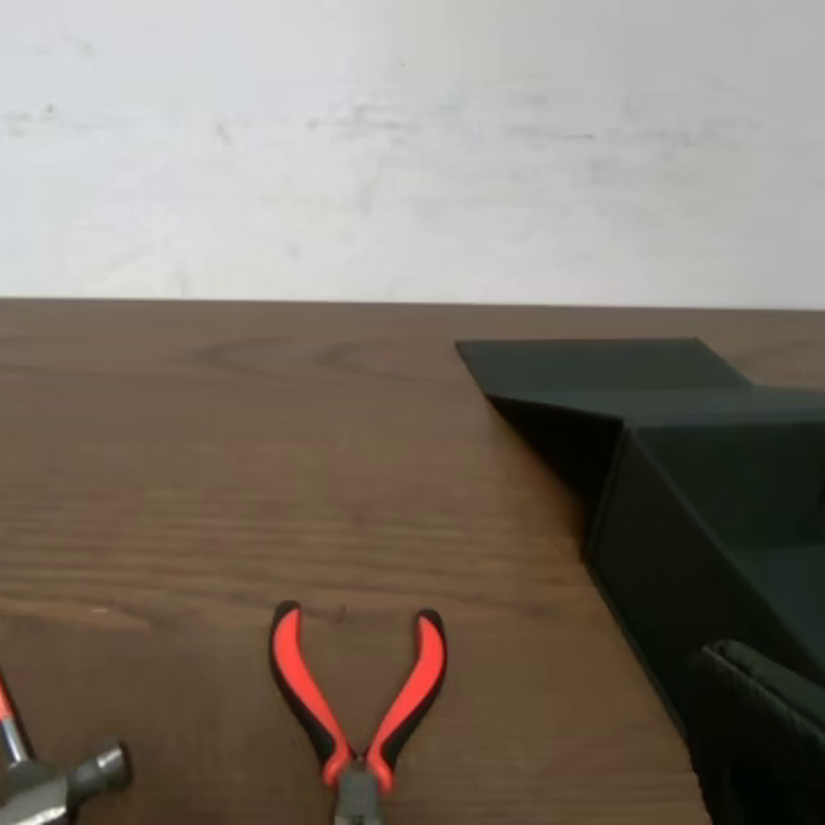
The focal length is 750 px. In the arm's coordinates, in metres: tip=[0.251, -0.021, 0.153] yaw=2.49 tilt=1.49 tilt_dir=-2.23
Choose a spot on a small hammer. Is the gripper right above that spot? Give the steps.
Small hammer: at (44, 791)
Where the gripper would land: below the picture
Error right in the picture ≈ -0.086 m
Error up in the picture ≈ 0.078 m
Picture right, in the arm's axes = (cos(yaw), sin(yaw)) = (cos(2.49), sin(2.49)) = (-0.795, 0.606)
Picture up, in the arm's axes = (-sin(yaw), cos(yaw)) = (-0.606, -0.795)
Move = error right * picture right + error up * picture up = -0.086 * (-0.795, 0.606) + 0.078 * (-0.606, -0.795) = (0.021, -0.114) m
New position = tip + move = (0.251, -0.021) + (0.021, -0.114) = (0.272, -0.135) m
Length of the move = sqrt(0.021^2 + (-0.114)^2) = 0.116 m
Lined up (within 0.02 m)? 0.116 >= 0.02, so no
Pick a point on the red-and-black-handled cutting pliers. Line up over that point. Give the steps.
Red-and-black-handled cutting pliers: at (356, 768)
Where the gripper would land: below the picture
Error right in the picture ≈ 0.015 m
Error up in the picture ≈ 0.092 m
Picture right, in the arm's axes = (cos(yaw), sin(yaw)) = (cos(2.49), sin(2.49)) = (-0.795, 0.606)
Picture up, in the arm's axes = (-sin(yaw), cos(yaw)) = (-0.606, -0.795)
Move = error right * picture right + error up * picture up = 0.015 * (-0.795, 0.606) + 0.092 * (-0.606, -0.795) = (-0.068, -0.064) m
New position = tip + move = (0.251, -0.021) + (-0.068, -0.064) = (0.183, -0.085) m
Length of the move = sqrt((-0.068)^2 + (-0.064)^2) = 0.093 m
Lined up already (within 0.02 m)? 0.093 >= 0.02, so no
